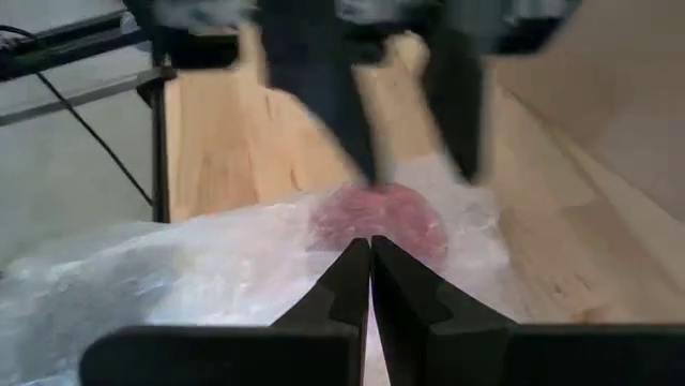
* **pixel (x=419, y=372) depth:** 6.3 centimetres.
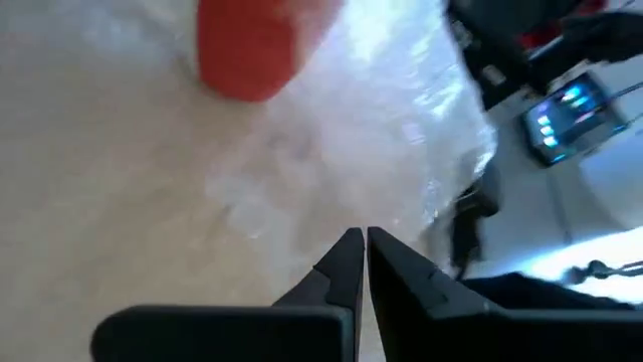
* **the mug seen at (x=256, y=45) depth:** 16.6 centimetres.
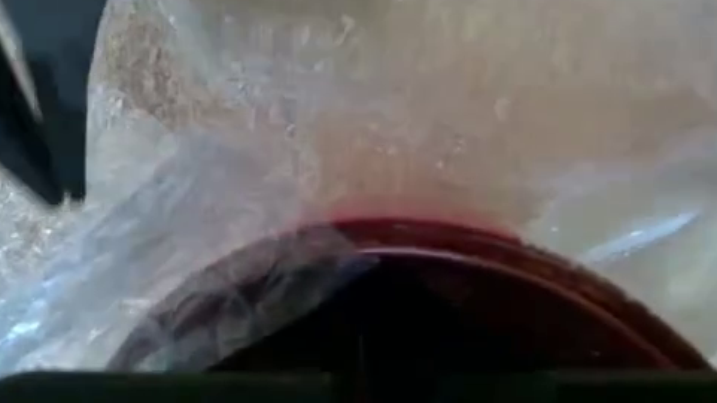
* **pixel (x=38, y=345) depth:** 17.0 centimetres.
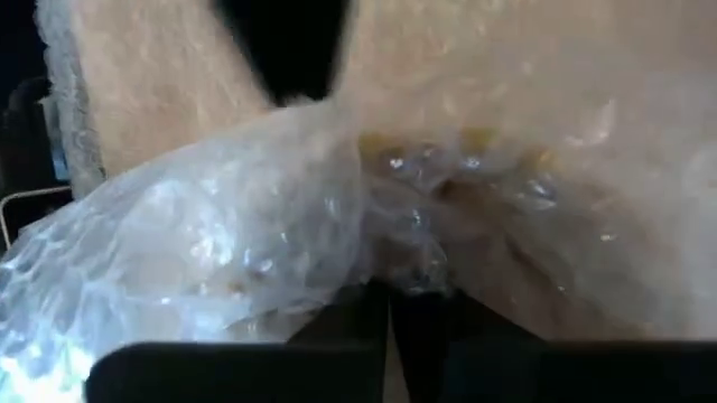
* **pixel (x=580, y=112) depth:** 12.3 centimetres.
